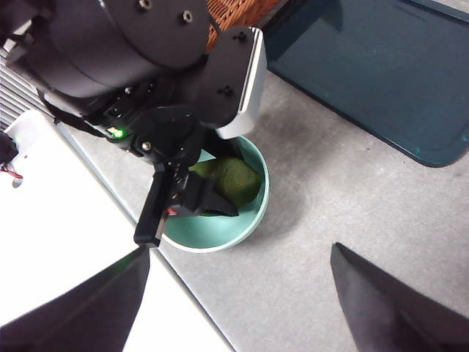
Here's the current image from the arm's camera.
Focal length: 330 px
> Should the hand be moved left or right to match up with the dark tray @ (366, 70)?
From what I can see, right.
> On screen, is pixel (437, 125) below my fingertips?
No.
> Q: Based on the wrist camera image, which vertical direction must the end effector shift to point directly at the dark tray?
Looks like up.
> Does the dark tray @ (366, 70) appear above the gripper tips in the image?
Yes.
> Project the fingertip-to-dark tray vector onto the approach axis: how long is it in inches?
10.7 in in the pointing direction.
